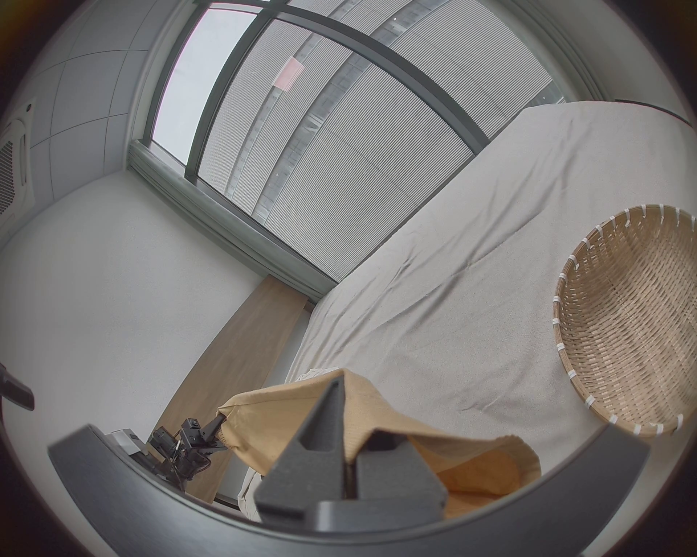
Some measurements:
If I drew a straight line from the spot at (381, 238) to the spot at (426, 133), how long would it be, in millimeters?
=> 717 mm or so.
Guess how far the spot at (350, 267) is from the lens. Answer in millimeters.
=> It's 1438 mm away.
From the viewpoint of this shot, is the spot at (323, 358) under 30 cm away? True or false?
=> false
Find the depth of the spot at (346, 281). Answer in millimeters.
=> I'd estimate 1295 mm.
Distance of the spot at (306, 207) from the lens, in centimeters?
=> About 125.4 cm.
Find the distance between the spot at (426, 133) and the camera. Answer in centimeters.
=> That's 86.5 cm.
